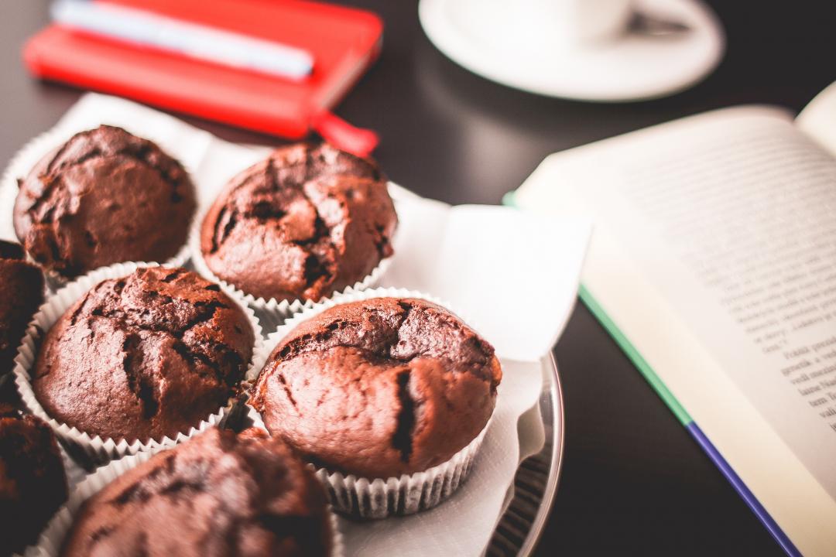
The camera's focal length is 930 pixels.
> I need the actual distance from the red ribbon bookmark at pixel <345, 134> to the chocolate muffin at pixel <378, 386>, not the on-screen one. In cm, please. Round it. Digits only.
16
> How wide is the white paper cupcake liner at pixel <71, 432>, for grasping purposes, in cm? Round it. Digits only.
6
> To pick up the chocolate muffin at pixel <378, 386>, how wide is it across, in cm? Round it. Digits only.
7
